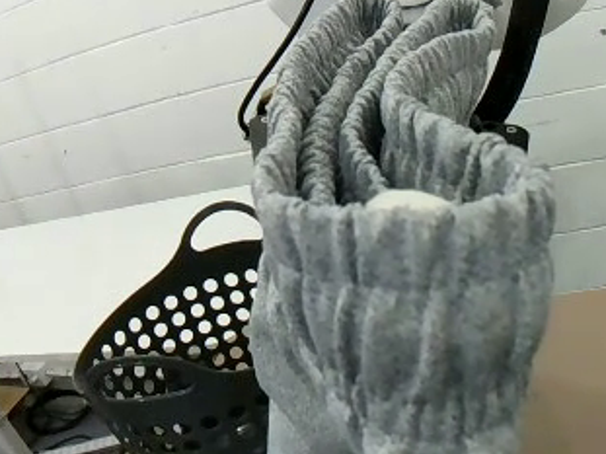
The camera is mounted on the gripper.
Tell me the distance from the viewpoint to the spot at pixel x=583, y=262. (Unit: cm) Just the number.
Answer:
181.4
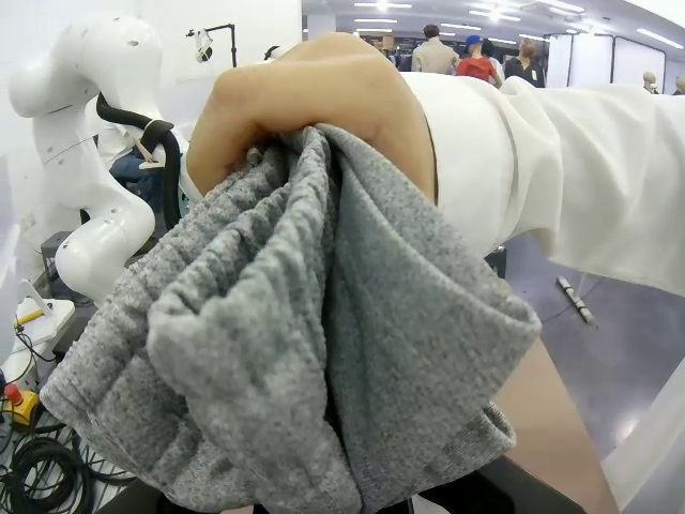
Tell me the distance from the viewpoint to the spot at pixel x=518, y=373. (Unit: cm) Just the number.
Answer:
61.4
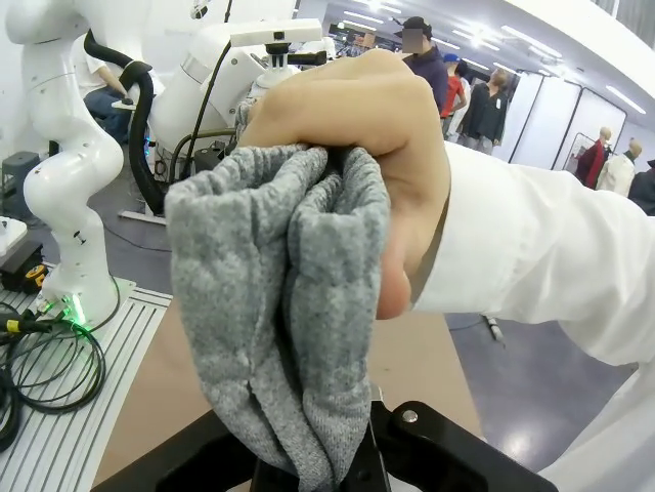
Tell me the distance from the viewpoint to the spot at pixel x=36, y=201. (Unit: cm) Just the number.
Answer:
48.3
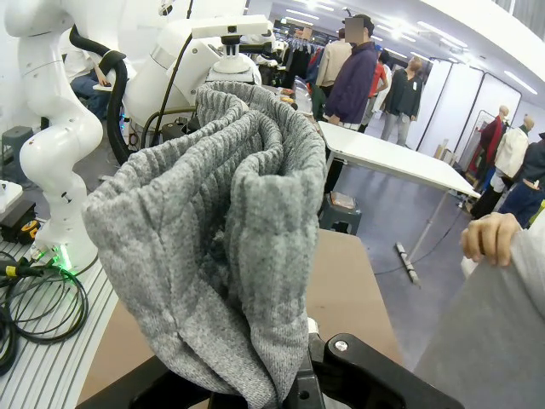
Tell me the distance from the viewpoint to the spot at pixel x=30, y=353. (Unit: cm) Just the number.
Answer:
48.2
